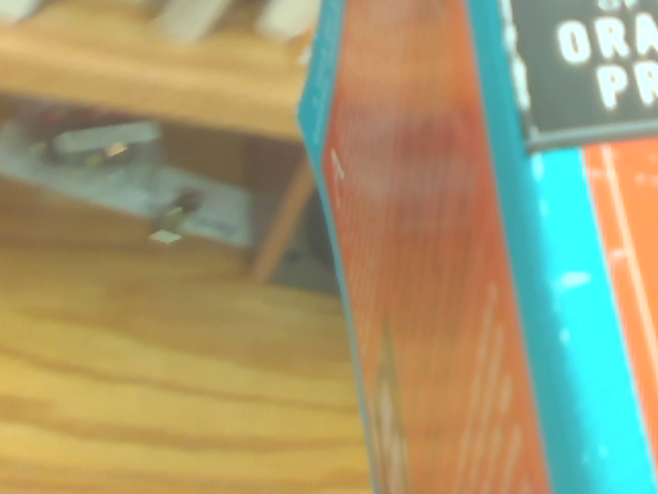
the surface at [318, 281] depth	82 centimetres
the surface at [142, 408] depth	74 centimetres
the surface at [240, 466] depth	74 centimetres
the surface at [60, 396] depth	73 centimetres
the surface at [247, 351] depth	79 centimetres
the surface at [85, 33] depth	44 centimetres
